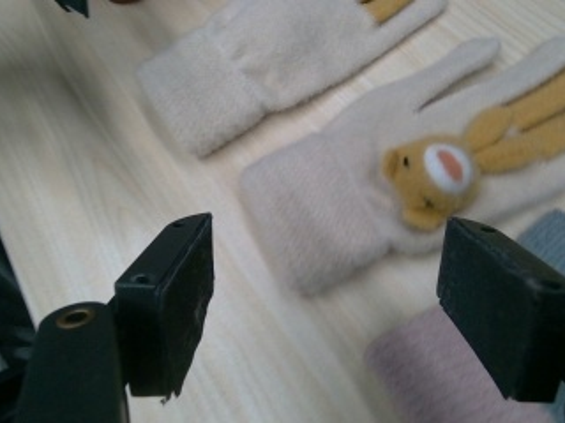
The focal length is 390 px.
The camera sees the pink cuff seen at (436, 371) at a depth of 146 mm.
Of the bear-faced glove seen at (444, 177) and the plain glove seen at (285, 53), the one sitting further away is the plain glove.
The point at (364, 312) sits 178 mm from the camera.
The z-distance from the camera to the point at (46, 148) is 252 mm.
